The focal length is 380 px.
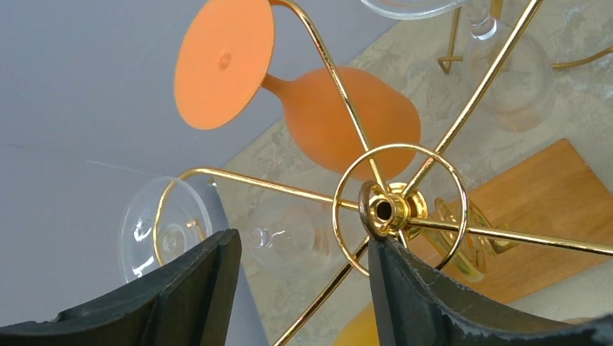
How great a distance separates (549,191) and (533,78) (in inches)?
5.00

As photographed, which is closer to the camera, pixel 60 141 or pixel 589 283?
pixel 589 283

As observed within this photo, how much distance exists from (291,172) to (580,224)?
37.6 centimetres

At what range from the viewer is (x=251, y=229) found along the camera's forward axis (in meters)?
0.610

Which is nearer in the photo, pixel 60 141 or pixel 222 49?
pixel 222 49

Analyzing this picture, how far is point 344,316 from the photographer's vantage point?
49.6cm

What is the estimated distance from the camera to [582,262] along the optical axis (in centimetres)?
35.0

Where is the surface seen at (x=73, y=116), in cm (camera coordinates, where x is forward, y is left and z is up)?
(46.7, 28.4, 7.0)

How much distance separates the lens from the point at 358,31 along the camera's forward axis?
0.519 metres

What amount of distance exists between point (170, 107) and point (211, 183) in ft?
0.664

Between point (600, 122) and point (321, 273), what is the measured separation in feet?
1.227

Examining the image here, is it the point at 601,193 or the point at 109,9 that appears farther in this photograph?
the point at 109,9

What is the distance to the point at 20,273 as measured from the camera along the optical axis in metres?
0.397

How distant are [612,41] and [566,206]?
183 millimetres

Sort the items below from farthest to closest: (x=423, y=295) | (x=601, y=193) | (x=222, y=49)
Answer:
(x=601, y=193), (x=222, y=49), (x=423, y=295)

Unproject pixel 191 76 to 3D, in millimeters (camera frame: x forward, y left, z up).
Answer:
(206, 62, 52)

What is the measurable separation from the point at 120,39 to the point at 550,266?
0.504 m

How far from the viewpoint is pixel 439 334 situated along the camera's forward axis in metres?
0.063

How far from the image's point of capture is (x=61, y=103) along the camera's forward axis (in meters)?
0.446

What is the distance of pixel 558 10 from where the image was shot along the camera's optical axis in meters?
0.411

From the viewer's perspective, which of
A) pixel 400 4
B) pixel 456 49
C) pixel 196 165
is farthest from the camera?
pixel 196 165

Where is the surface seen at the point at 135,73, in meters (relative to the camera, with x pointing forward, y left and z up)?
(0.451, 0.202, 0.118)

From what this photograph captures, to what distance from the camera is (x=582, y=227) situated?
0.354 metres
